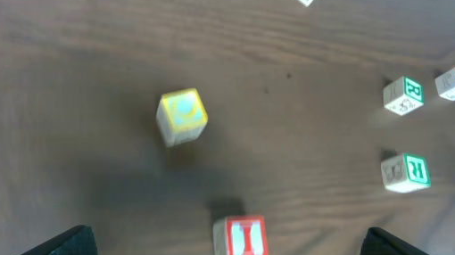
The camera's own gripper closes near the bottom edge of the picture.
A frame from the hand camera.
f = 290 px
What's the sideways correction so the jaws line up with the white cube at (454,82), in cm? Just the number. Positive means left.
-30

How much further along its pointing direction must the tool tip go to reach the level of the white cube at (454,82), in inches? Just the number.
12

